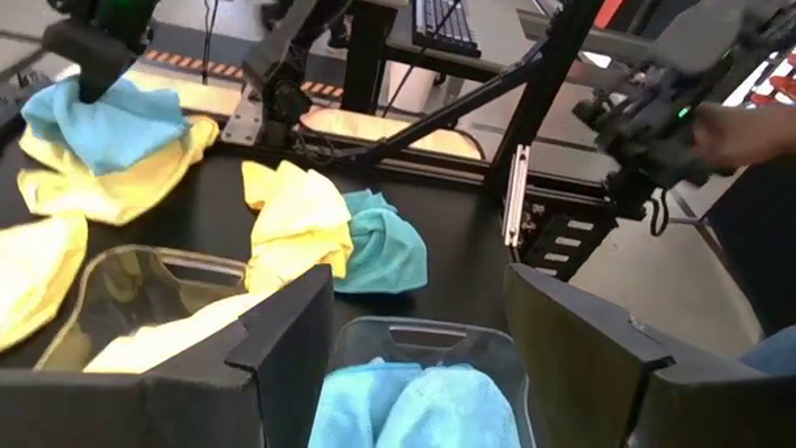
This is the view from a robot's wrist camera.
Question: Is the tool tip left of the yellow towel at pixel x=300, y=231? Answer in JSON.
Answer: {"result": false}

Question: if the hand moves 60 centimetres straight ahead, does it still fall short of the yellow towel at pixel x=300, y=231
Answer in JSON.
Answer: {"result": false}

